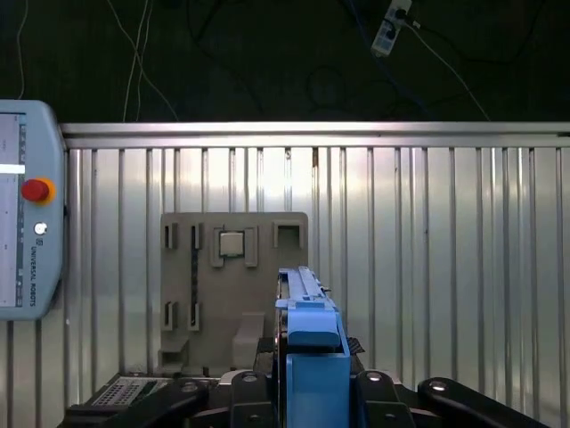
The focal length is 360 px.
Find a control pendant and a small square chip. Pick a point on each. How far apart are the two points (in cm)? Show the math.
Control pendant: pixel (22, 224), depth ≈ 47.1 cm
Small square chip: pixel (232, 243), depth ≈ 49.0 cm
Offset in the image plane ≈ 28.3 cm
Depth offset = 49.0 - 47.1 = 1.9 cm
Distance = √(offset in the image plane² + depth offset²) = √(28.3² + 1.9²) = 28.4 cm
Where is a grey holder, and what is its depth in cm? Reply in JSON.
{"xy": [200, 285], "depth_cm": 49.7}
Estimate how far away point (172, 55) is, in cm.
135.0
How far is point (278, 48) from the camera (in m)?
1.354
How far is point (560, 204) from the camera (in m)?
0.516
